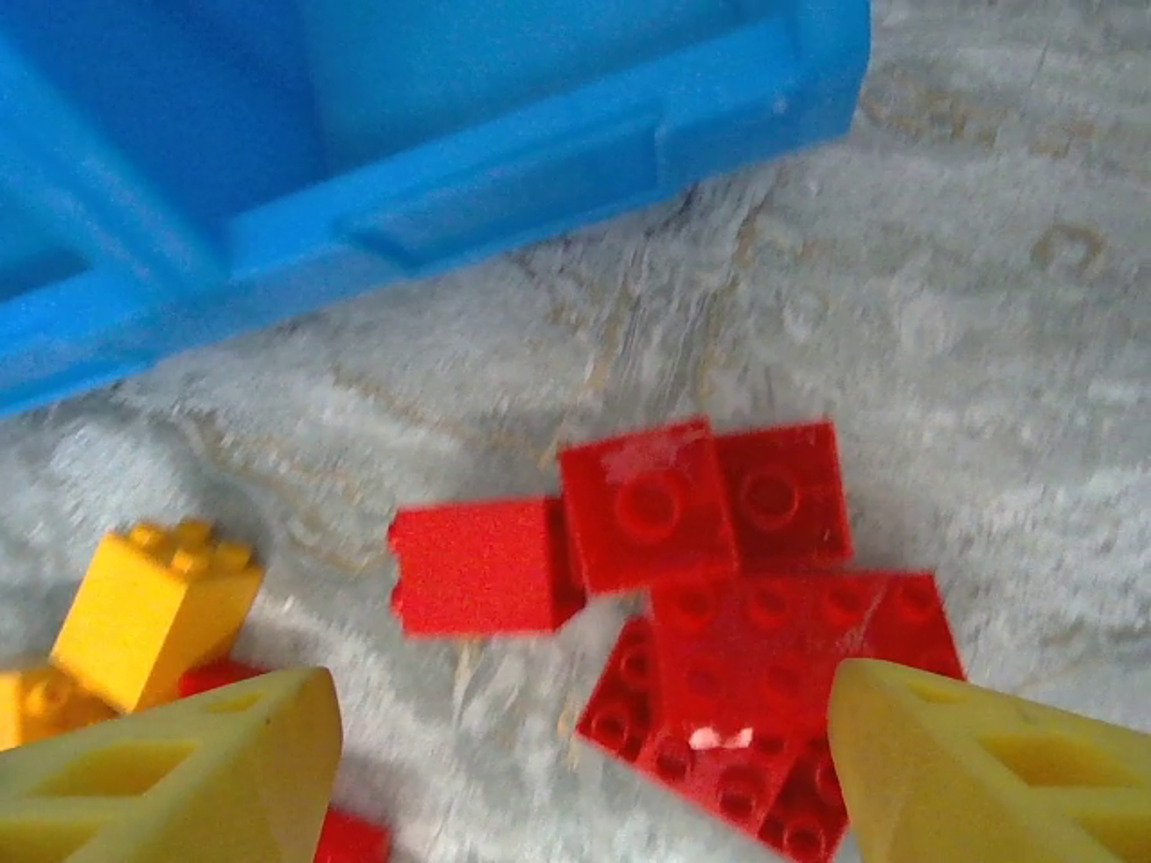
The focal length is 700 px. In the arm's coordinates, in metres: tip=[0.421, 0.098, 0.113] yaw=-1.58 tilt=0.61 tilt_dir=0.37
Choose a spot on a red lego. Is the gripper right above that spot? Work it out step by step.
Red lego: pixel (644, 498)
Where the gripper would land: (651, 629)
Error right in the image ~ 0.001 m
Error up in the image ~ 0.027 m
Image right, in the arm's axes = (cos(yaw), sin(yaw)) = (cos(-1.58), sin(-1.58)) = (-0.009, -1.000)
Image up, in the arm's axes = (-sin(yaw), cos(yaw)) = (1.000, -0.009)
Move = error right * image right + error up * image up = 0.001 * (-0.009, -1.000) + 0.027 * (1.000, -0.009) = (0.027, -0.001) m
New position = tip + move = (0.421, 0.098) + (0.027, -0.001) = (0.448, 0.097) m
Distance to move = sqrt(0.027**2 + (-0.001)**2) = 0.027 m
Lined up (within 0.02 m)? 0.027 >= 0.02, so no
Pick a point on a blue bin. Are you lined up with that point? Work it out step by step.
Blue bin: pixel (225, 166)
Where the gripper would land: (651, 629)
Error right in the image ~ -0.096 m
Error up in the image ~ 0.108 m
Image right, in the arm's axes = (cos(yaw), sin(yaw)) = (cos(-1.58), sin(-1.58)) = (-0.009, -1.000)
Image up, in the arm's axes = (-sin(yaw), cos(yaw)) = (1.000, -0.009)
Move = error right * image right + error up * image up = -0.096 * (-0.009, -1.000) + 0.108 * (1.000, -0.009) = (0.109, 0.095) m
New position = tip + move = (0.421, 0.098) + (0.109, 0.095) = (0.530, 0.193) m
Distance to move = sqrt(0.109**2 + 0.095**2) = 0.145 m
Lined up (within 0.02 m)? 0.145 >= 0.02, so no
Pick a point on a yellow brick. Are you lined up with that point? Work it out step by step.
Yellow brick: pixel (166, 597)
Where the gripper would land: (651, 629)
Error right in the image ~ -0.130 m
Error up in the image ~ 0.004 m
Image right, in the arm's axes = (cos(yaw), sin(yaw)) = (cos(-1.58), sin(-1.58)) = (-0.009, -1.000)
Image up, in the arm's axes = (-sin(yaw), cos(yaw)) = (1.000, -0.009)
Move = error right * image right + error up * image up = -0.130 * (-0.009, -1.000) + 0.004 * (1.000, -0.009) = (0.005, 0.130) m
New position = tip + move = (0.421, 0.098) + (0.005, 0.130) = (0.426, 0.228) m
Distance to move = sqrt(0.005**2 + 0.130**2) = 0.130 m
Lined up (within 0.02 m)? 0.130 >= 0.02, so no
